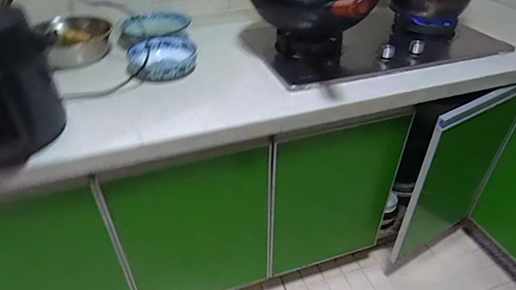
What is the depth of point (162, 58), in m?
0.952
